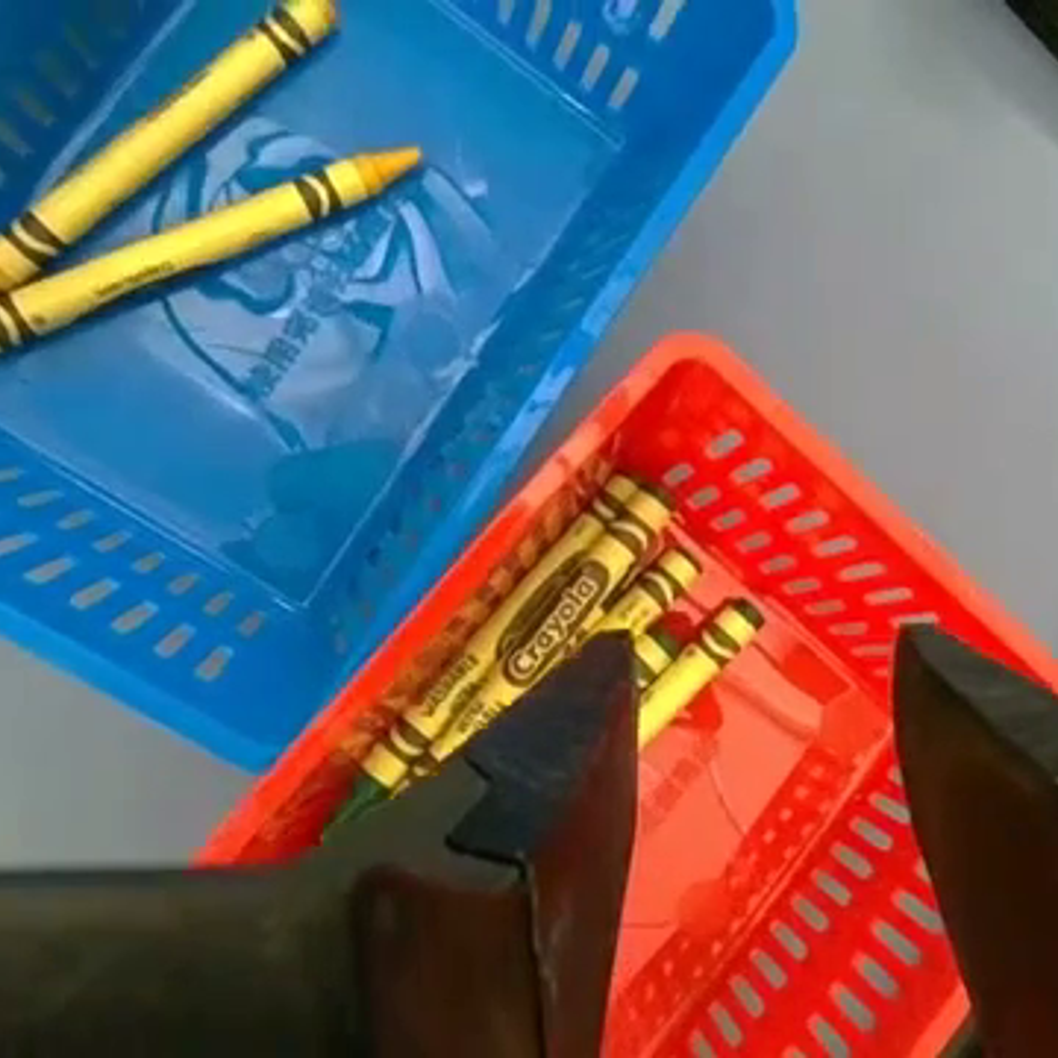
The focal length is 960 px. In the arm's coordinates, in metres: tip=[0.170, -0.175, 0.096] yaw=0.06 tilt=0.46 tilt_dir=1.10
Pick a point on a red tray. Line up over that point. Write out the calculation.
Red tray: pixel (783, 953)
Going straight down, the gripper lands at: (605, 624)
Offset right in the image ≈ 0.035 m
Offset up in the image ≈ -0.068 m
Image right, in the arm's axes = (cos(yaw), sin(yaw)) = (cos(0.06), sin(0.06)) = (0.998, 0.060)
Image up, in the arm's axes = (-sin(yaw), cos(yaw)) = (-0.060, 0.998)
Move = offset right × image right + offset up × image up = 0.035 × (0.998, 0.060) + (-0.068) × (-0.060, 0.998) = (0.039, -0.066) m
New position = tip + move = (0.170, -0.175) + (0.039, -0.066) = (0.209, -0.241) m
Length of the move = √(0.039² + (-0.066)²) = 0.077 m
Lined up before the move (within 0.02 m)? 0.077 ≥ 0.02, so no
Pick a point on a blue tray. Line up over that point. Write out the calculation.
Blue tray: pixel (189, 489)
Going straight down, the gripper lands at: (605, 624)
Offset right in the image ≈ -0.083 m
Offset up in the image ≈ 0.028 m
Image right, in the arm's axes = (cos(yaw), sin(yaw)) = (cos(0.06), sin(0.06)) = (0.998, 0.060)
Image up, in the arm's axes = (-sin(yaw), cos(yaw)) = (-0.060, 0.998)
Move = offset right × image right + offset up × image up = -0.083 × (0.998, 0.060) + 0.028 × (-0.060, 0.998) = (-0.085, 0.023) m
New position = tip + move = (0.170, -0.175) + (-0.085, 0.023) = (0.085, -0.152) m
Length of the move = √((-0.085)² + 0.023²) = 0.088 m
Lined up before the move (within 0.02 m)? 0.088 ≥ 0.02, so no
